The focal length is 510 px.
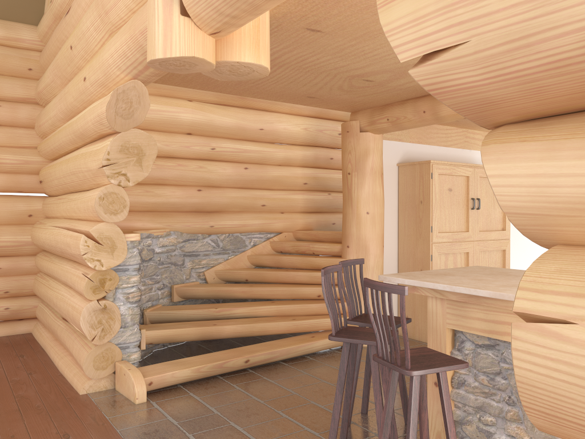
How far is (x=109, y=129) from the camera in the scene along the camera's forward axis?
14.5 feet

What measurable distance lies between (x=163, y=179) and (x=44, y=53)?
96.1 inches

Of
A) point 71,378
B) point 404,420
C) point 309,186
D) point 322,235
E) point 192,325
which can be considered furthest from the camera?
point 309,186

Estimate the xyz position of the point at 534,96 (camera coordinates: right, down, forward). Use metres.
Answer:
(0.57, -0.29, 1.19)

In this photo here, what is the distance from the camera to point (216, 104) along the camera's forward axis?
695 centimetres

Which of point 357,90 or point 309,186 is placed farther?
point 309,186

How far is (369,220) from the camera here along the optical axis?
6580 mm

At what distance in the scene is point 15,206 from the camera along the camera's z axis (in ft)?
23.5

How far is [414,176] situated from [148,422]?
4512mm

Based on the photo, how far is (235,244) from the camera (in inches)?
281

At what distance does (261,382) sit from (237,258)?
7.67ft

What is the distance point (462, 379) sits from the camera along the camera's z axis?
3351 mm

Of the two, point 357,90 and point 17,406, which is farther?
point 357,90

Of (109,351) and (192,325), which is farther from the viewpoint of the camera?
(192,325)

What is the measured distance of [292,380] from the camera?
17.0 ft

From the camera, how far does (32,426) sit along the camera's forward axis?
13.3 feet

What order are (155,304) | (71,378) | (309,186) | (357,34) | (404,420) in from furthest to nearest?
(309,186), (155,304), (71,378), (404,420), (357,34)

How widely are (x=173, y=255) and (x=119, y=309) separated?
5.30ft

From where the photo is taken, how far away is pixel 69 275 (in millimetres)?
5364

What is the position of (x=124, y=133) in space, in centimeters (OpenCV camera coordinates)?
(-148, -76, 447)

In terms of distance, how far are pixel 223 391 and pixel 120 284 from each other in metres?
1.45

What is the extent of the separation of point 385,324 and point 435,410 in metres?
1.03

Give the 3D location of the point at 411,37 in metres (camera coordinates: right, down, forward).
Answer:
(0.32, -0.48, 1.35)
